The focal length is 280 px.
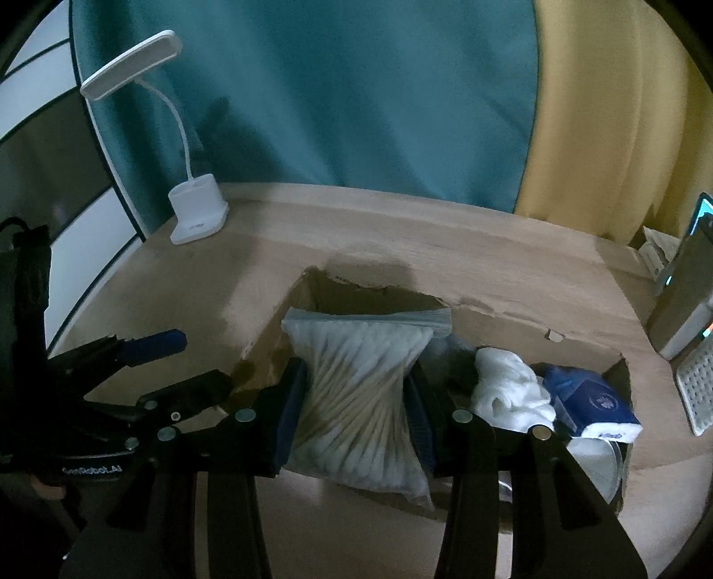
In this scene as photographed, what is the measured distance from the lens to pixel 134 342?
0.501 feet

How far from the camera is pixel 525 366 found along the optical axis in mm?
134

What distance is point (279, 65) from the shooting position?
28.1 cm

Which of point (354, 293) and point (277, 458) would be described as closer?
point (277, 458)

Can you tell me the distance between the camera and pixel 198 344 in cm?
25.3

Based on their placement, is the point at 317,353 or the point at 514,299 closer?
the point at 317,353

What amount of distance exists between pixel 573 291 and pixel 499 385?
232 millimetres

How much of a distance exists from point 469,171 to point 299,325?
1.123ft

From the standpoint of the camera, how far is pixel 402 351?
108 millimetres

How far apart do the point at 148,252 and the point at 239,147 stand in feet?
0.844

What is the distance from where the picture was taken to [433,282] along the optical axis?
0.280 m

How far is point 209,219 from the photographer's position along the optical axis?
397 millimetres

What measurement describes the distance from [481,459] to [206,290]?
33.5 cm

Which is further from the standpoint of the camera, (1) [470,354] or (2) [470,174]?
(2) [470,174]

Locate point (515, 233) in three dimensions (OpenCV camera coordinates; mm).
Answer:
(224, -79, 324)

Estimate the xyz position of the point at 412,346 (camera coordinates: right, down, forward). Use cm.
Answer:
(2.5, 2.2, 10.9)

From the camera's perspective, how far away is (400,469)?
0.312 ft

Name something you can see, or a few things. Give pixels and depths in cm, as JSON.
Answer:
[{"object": "white desk lamp", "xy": [198, 214], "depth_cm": 38.9}, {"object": "open cardboard box", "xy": [511, 324], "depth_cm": 15.3}, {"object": "teal curtain", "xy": [334, 89], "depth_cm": 30.1}]
